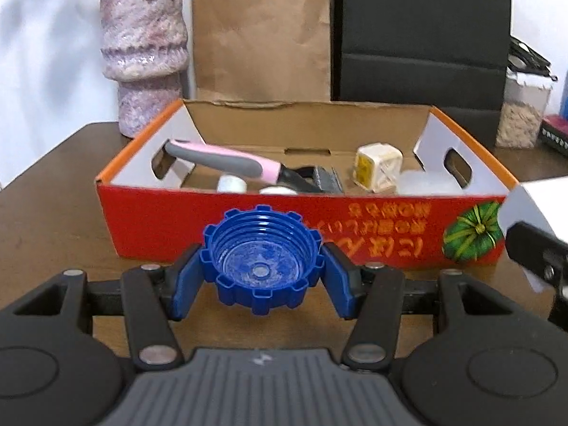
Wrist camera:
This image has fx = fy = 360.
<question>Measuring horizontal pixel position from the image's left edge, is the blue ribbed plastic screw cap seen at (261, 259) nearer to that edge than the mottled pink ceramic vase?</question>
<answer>no</answer>
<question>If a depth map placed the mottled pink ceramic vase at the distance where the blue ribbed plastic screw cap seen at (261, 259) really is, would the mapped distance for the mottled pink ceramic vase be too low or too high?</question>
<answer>too low</answer>
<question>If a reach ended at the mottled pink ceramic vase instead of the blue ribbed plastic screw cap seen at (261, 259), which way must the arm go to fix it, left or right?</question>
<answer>right</answer>
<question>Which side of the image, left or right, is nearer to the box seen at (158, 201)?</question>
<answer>left</answer>
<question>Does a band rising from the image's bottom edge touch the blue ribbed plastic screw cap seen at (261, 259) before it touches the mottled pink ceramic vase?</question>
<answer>yes</answer>
